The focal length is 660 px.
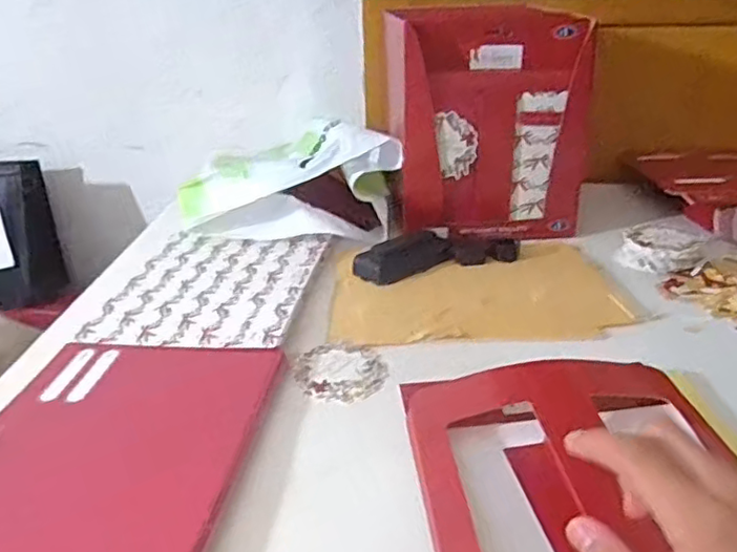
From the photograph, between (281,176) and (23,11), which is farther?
(23,11)

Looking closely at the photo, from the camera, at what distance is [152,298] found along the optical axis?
24.10 inches

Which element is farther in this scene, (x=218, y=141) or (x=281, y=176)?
(x=218, y=141)

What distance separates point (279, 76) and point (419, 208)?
361mm

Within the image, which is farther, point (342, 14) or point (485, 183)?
point (342, 14)

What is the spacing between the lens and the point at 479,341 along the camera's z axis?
1.788ft

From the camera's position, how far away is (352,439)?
0.454m

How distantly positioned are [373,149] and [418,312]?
0.242 m

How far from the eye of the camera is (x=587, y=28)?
0.663 m

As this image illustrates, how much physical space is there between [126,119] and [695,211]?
2.618 ft

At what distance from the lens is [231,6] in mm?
920

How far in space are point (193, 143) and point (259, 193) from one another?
1.118 ft

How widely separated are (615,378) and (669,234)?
250 mm

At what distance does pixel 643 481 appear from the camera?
0.251m

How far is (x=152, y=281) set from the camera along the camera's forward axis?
2.106 feet

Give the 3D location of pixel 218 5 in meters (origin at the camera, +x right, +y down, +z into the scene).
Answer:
(-0.209, -0.379, 0.919)

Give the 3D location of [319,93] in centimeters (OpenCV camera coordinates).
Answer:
(-7.0, -26.4, 94.7)

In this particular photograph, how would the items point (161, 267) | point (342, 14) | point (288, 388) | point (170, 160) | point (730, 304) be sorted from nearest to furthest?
point (288, 388), point (730, 304), point (161, 267), point (342, 14), point (170, 160)

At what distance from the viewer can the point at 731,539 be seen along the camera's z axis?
0.228 meters

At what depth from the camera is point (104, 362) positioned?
0.521 meters

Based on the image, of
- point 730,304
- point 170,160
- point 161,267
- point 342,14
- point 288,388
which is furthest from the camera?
point 170,160

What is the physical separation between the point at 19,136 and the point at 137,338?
613 mm

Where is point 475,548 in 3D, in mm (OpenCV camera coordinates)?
(55, 139, 340)
